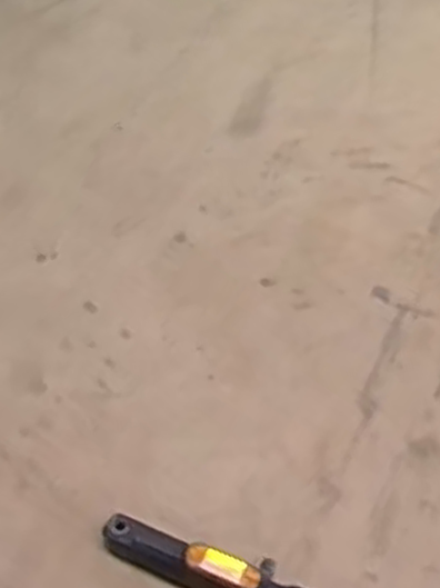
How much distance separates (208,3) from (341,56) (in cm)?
29.2

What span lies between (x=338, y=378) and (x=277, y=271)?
0.171 metres

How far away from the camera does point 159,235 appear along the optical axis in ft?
3.682

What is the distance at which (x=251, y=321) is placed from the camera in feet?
3.436

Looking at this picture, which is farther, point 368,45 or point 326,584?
point 368,45

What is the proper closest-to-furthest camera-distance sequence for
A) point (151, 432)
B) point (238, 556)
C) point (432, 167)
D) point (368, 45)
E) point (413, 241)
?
point (238, 556) < point (151, 432) < point (413, 241) < point (432, 167) < point (368, 45)

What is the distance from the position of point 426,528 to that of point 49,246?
566 mm

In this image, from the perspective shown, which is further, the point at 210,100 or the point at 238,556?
the point at 210,100

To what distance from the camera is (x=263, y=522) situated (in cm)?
85.6

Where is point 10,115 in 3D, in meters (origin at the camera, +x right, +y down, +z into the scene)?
(-0.340, -0.289, 1.280)

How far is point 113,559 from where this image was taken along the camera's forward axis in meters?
0.853

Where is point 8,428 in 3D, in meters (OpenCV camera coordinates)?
(-0.234, 0.146, 0.913)

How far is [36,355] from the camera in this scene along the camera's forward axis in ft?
3.298

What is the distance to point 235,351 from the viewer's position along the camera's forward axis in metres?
1.017

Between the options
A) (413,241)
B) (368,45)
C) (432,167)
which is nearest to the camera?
(413,241)

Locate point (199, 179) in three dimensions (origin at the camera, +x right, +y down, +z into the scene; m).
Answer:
(-0.030, -0.170, 1.208)

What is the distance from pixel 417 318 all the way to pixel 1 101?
73.5 centimetres

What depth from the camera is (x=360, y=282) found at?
3.625 ft

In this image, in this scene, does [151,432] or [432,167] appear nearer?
[151,432]

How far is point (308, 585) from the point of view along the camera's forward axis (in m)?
0.850

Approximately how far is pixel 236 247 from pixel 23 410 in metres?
0.366

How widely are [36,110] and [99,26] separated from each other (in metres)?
0.259

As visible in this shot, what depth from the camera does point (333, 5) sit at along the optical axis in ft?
5.055
